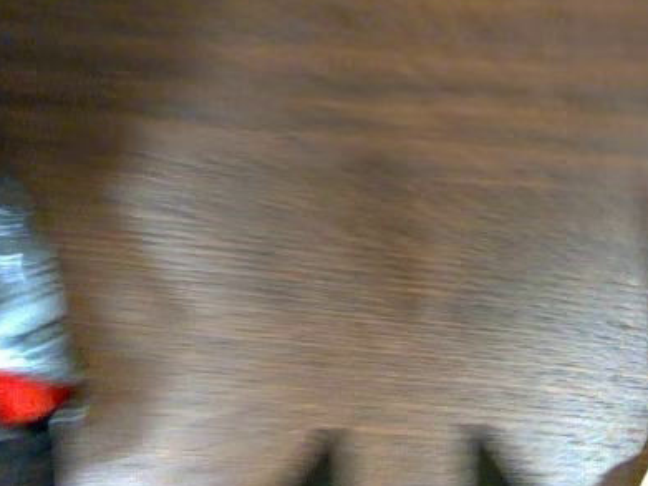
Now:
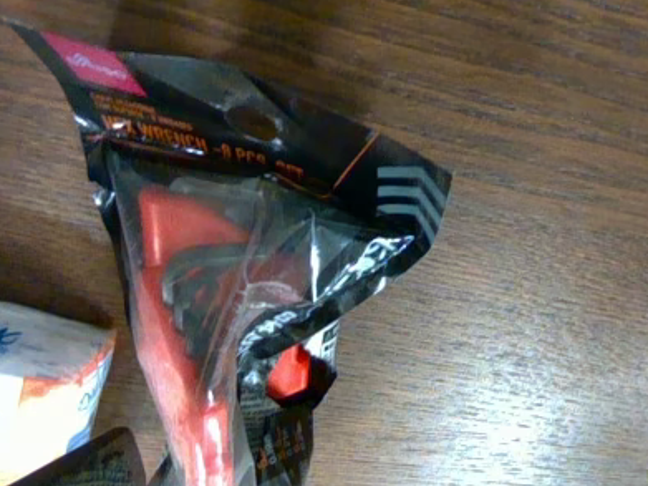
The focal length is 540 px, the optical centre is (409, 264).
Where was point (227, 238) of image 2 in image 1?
out of view
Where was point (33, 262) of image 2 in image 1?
out of view
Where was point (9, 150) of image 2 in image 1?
out of view
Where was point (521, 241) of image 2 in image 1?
[238, 191]
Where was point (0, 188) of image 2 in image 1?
out of view
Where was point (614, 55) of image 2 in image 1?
out of view
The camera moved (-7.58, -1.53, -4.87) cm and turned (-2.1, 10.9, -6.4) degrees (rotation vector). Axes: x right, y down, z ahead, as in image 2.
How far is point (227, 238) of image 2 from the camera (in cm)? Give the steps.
Match in image 1: out of view, so can't triangulate
Depth by eye: about 9.2 cm
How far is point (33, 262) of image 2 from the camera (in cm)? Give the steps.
Match in image 1: out of view, so can't triangulate
Depth by eye: about 12.9 cm
